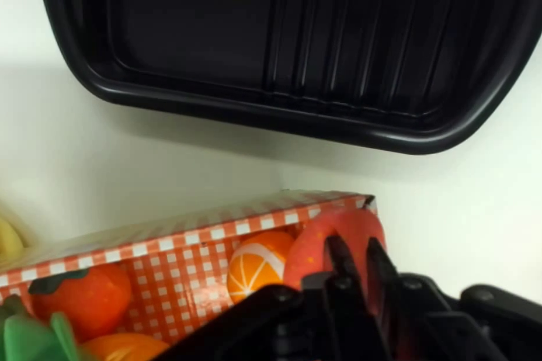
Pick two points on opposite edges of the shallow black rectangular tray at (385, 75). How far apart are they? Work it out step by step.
Actual span ≈ 23.2 cm
Edges: (76, 76), (517, 76)
Span in pixels = 517 - 76 = 441 px
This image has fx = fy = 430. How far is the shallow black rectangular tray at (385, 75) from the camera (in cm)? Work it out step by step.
Depth = focal length · actual span / span in pixels = 430 · 23.2 / 441 = 22.6 cm
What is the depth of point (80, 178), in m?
0.307
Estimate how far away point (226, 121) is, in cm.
24.1
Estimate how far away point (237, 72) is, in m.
0.257
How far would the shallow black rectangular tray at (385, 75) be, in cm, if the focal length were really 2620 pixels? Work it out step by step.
Depth = focal length · actual span / span in pixels = 2620 · 23.2 / 441 = 137.8 cm
